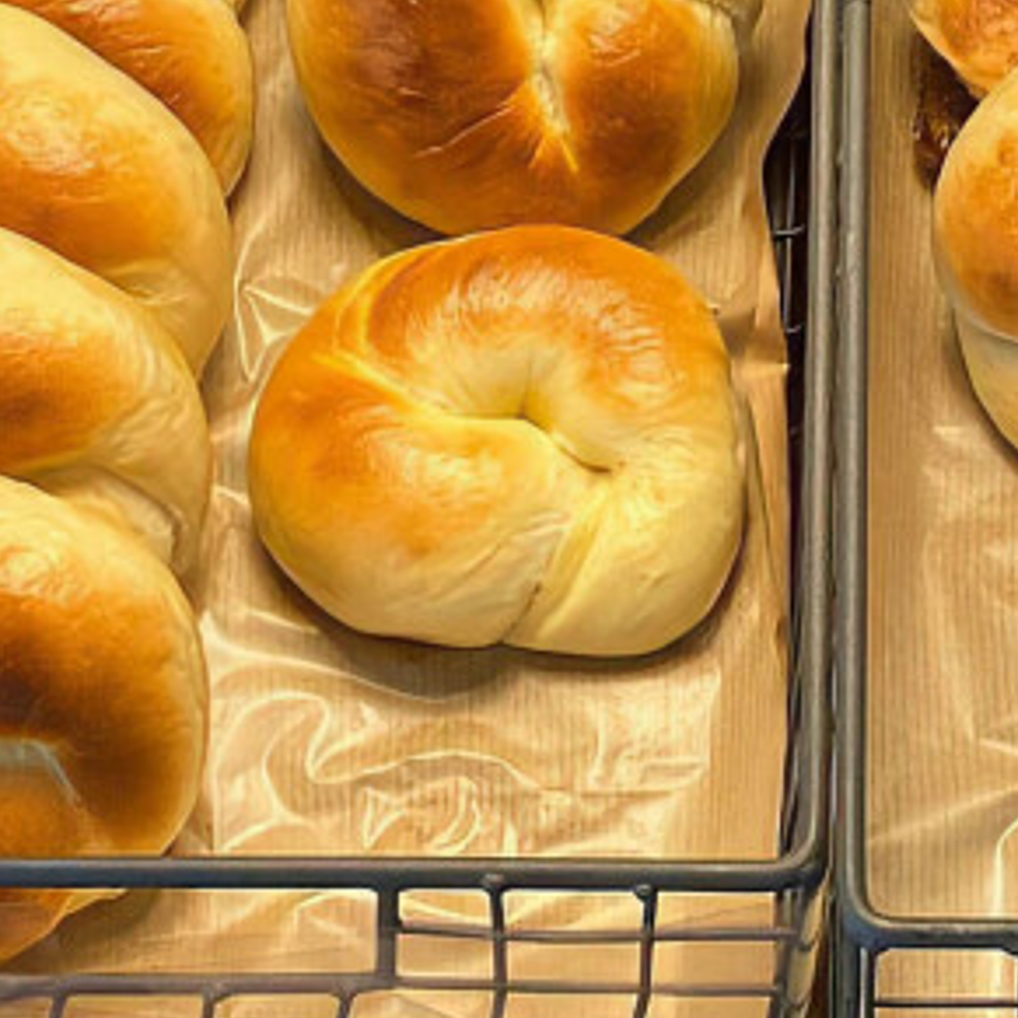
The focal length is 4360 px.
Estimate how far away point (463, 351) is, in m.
0.96
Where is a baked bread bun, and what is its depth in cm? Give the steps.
Location: (505, 449)
Edges: (253, 446), (739, 453)
Span in pixels = sqrt((739 - 253)^2 + (453 - 446)^2) = 486 px
True span: about 10.6 cm
Depth = focal length * true span / span in pixels = 4360 * 10.6 / 486 = 95.1 cm
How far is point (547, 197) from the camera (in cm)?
100.9
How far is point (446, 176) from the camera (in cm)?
101.2
